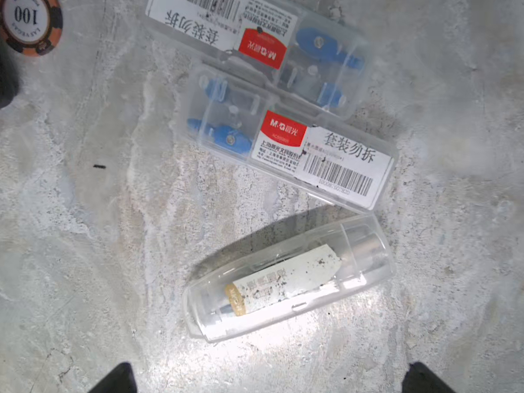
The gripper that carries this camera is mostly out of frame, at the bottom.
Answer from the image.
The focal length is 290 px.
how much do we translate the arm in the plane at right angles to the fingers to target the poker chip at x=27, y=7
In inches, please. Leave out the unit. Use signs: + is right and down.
[-5.5, -4.4]
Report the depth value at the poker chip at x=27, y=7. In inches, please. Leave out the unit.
6.7
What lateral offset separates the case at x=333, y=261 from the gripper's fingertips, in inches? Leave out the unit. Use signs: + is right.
1.6
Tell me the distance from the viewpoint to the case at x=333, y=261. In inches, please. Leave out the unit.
6.9
